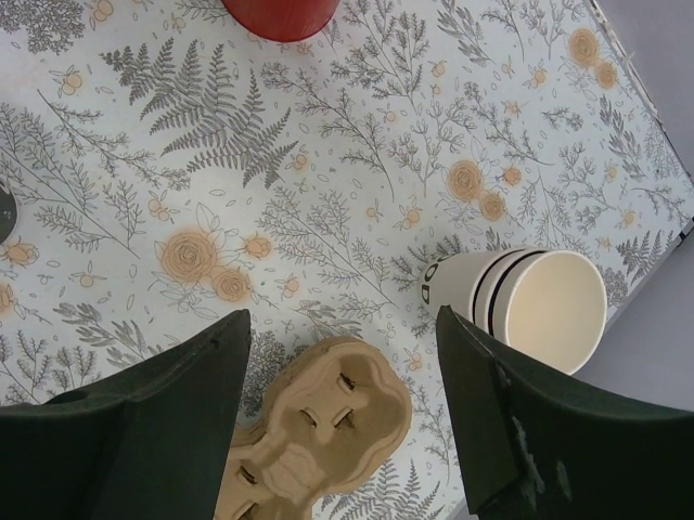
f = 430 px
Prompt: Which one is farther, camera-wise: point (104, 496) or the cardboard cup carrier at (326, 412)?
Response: The cardboard cup carrier at (326, 412)

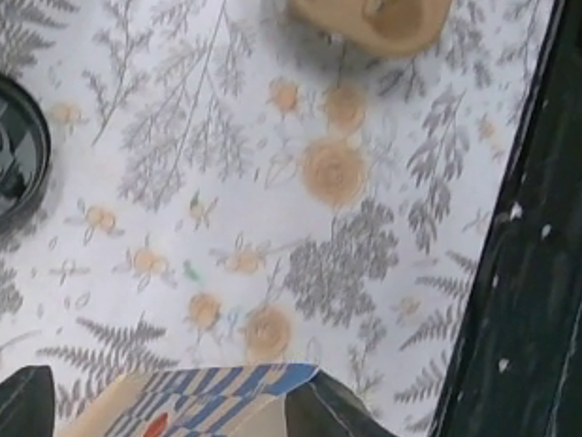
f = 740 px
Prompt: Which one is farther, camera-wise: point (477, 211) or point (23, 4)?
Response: Point (477, 211)

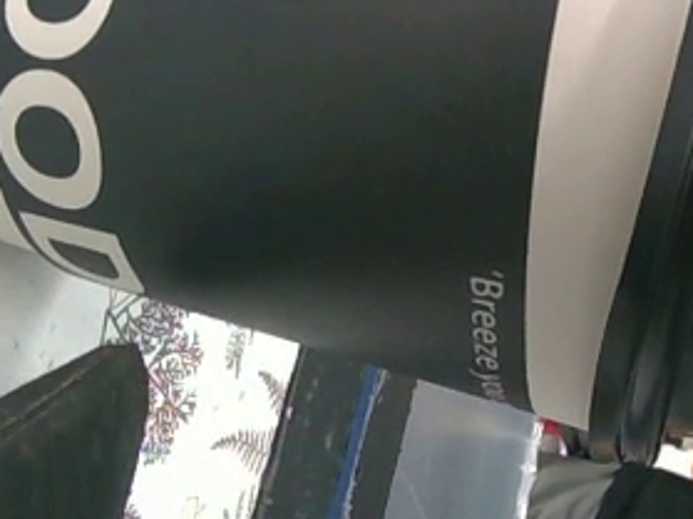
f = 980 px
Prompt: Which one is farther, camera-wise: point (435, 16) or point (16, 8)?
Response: Point (16, 8)

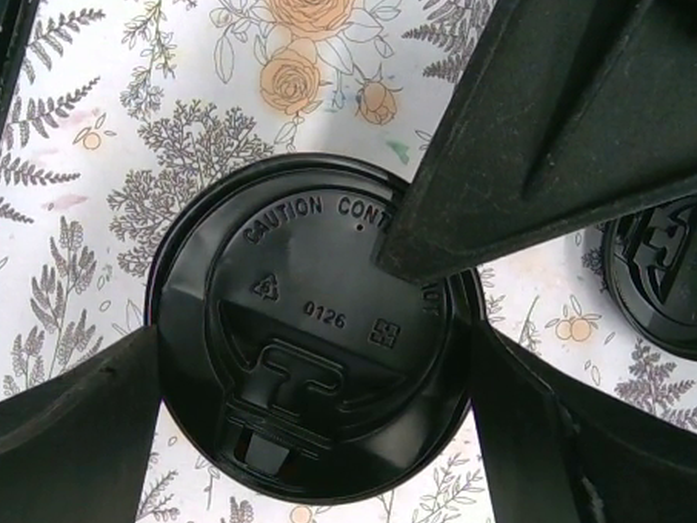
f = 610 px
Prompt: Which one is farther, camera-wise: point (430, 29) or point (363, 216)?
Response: Point (430, 29)

